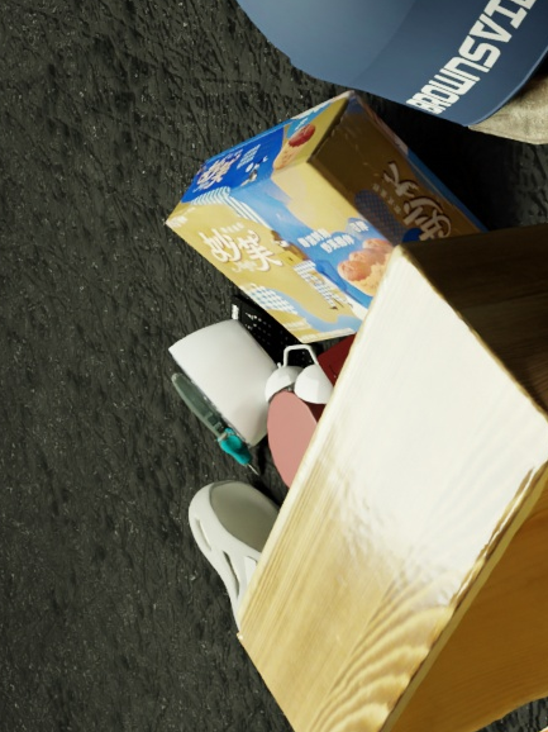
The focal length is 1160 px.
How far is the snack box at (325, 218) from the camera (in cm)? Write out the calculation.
Edge pixels: (208, 158), (362, 322)
Actual size parallel to the image plane: about 16.3 cm
Apparent size = sqrt((362 - 208)^2 + (322 - 158)^2) = 225 px
Distance = focal length * actual size / apparent size = 1160 * 16.3 / 225 = 84.0 cm
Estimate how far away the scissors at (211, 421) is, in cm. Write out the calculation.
Edge pixels: (172, 374), (258, 473)
Actual size parallel to the image plane: about 12.2 cm
Apparent size = sqrt((258 - 172)^2 + (473 - 374)^2) = 131 px
Distance = focal length * actual size / apparent size = 1160 * 12.2 / 131 = 108.0 cm
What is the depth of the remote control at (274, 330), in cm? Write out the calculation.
Edge pixels: (230, 304), (314, 361)
Actual size parallel to the image plane: about 9.3 cm
Apparent size = sqrt((314 - 230)^2 + (361 - 304)^2) = 102 px
Distance = focal length * actual size / apparent size = 1160 * 9.3 / 102 = 105.8 cm
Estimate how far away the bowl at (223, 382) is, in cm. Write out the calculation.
Edge pixels: (178, 340), (263, 439)
Actual size parallel to the image plane: about 11.6 cm
Apparent size = sqrt((263 - 178)^2 + (439 - 340)^2) = 130 px
Distance = focal length * actual size / apparent size = 1160 * 11.6 / 130 = 103.5 cm
